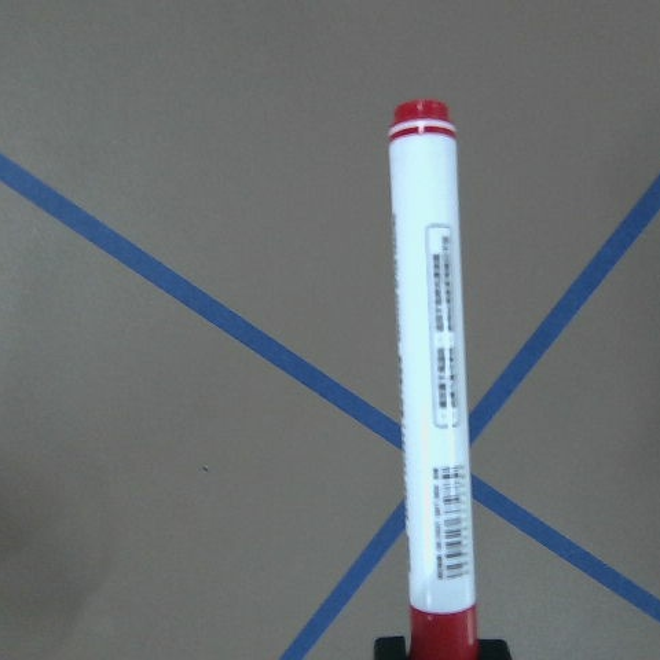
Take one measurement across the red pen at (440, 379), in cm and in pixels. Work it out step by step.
Physical span ~ 1.4 cm
Opposite edges: (400, 381), (465, 378)
Span in pixels = sqrt((465 - 400)**2 + (381 - 378)**2) = 65 px
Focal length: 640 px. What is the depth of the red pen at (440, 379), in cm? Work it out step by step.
Depth = focal length * physical span / span in pixels = 640 * 1.4 / 65 = 13.8 cm
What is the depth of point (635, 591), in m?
0.33
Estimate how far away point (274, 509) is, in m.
0.31
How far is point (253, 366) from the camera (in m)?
0.30
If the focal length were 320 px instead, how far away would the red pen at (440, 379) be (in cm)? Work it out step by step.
Depth = focal length * physical span / span in pixels = 320 * 1.4 / 65 = 6.9 cm
